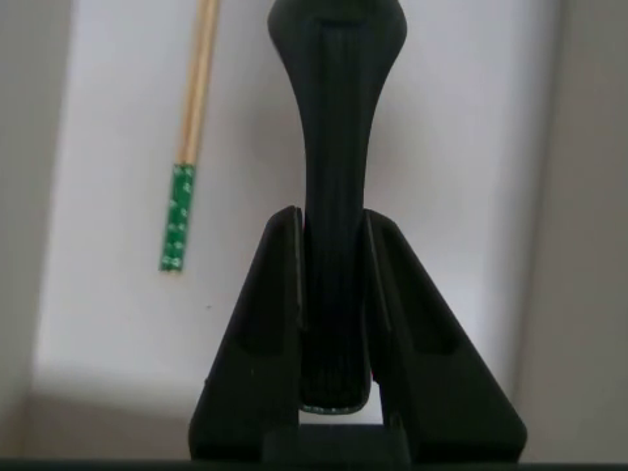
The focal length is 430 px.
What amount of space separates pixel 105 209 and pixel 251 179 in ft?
0.334

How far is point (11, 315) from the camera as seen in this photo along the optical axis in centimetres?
25.7

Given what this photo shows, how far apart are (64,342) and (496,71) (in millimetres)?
341

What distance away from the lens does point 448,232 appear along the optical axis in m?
0.282

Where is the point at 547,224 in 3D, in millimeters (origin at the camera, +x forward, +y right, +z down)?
(269, 145, -7)

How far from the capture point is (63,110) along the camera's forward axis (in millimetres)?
277

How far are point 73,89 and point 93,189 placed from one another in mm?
67

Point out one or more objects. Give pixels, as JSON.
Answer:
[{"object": "black utensil", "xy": [334, 118]}]

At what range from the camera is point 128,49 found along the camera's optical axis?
0.902 feet

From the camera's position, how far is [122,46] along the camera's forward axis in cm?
27.5

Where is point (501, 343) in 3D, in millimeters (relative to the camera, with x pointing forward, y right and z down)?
(283, 123, 71)

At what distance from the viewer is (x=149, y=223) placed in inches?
11.18

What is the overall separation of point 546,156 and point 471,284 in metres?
0.095

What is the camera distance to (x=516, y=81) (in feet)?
0.902

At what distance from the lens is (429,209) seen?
28.1cm
